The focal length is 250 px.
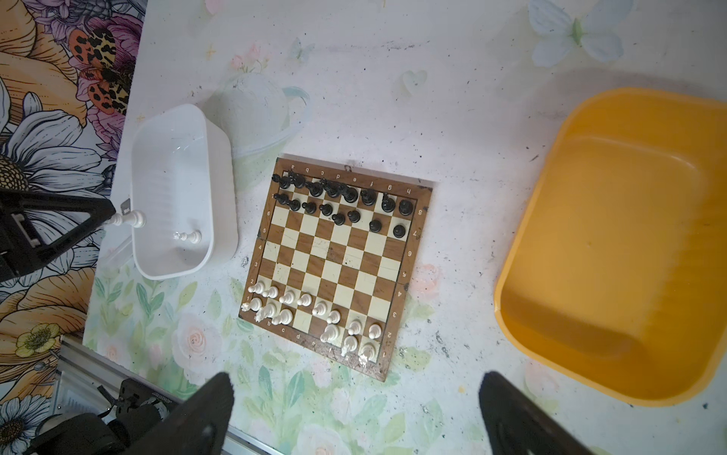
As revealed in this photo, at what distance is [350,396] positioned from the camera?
352 millimetres

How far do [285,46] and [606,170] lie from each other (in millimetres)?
475

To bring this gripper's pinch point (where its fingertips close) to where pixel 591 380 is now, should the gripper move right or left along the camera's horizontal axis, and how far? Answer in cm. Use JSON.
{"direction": "right", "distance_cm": 20.9}

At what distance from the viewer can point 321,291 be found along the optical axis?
35.7cm

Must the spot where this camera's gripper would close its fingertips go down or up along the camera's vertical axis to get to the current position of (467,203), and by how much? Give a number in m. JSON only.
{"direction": "up", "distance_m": 0.094}

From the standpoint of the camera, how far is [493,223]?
31.2 centimetres

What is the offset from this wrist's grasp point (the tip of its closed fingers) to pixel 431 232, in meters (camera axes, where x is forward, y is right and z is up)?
(0.238, 0.099, 0.060)

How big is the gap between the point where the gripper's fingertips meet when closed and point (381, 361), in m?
0.254

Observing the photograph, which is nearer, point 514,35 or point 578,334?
point 578,334

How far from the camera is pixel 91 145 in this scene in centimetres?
54.1

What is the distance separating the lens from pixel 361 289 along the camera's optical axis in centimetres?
34.0

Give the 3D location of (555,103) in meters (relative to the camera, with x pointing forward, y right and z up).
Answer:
(0.300, 0.234, 0.151)

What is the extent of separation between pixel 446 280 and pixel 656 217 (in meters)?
0.216

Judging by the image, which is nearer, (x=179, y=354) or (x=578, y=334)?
(x=578, y=334)

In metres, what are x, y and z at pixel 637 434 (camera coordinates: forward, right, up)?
(0.260, 0.289, -0.186)

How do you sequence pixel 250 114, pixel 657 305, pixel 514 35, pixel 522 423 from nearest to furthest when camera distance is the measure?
pixel 522 423 → pixel 657 305 → pixel 514 35 → pixel 250 114

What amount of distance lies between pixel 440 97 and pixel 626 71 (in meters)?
0.194

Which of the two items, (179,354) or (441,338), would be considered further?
(179,354)

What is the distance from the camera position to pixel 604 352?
10.61 inches

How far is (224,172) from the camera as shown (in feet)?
1.336

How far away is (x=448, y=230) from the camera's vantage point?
1.073 ft

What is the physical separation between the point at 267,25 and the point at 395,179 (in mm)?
345

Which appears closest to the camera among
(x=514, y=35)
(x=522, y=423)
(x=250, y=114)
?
(x=522, y=423)

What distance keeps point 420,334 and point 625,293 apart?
219 mm

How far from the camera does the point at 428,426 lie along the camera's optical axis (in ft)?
1.051

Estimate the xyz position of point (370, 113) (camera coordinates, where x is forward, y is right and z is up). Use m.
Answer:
(0.369, 0.020, 0.171)

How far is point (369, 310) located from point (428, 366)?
0.098 metres
